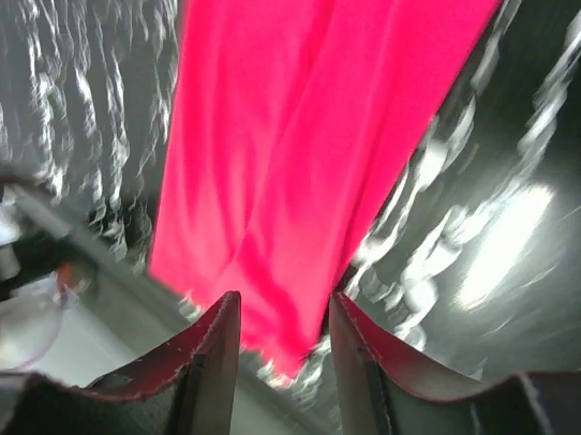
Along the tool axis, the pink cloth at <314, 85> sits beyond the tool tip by 18.4cm.
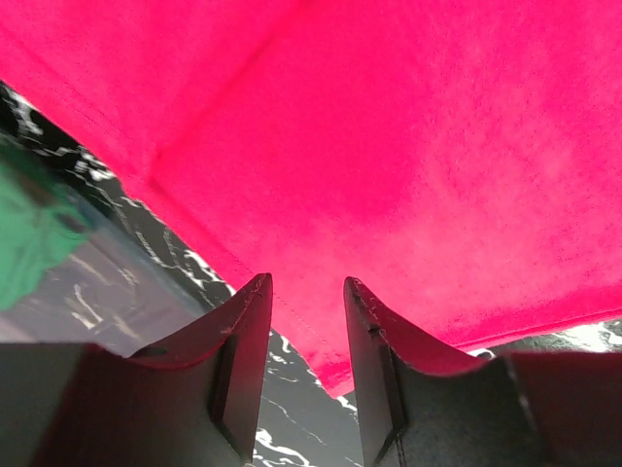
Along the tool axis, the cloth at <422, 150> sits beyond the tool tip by 3.9cm.
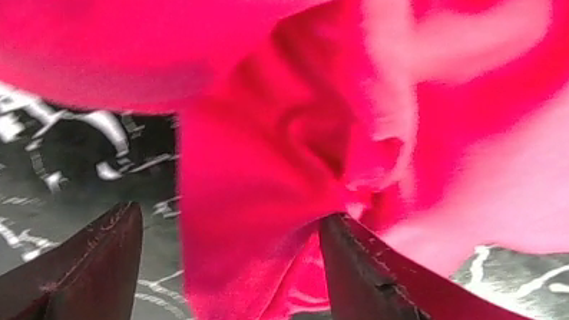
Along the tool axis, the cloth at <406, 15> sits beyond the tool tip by 2.0cm.
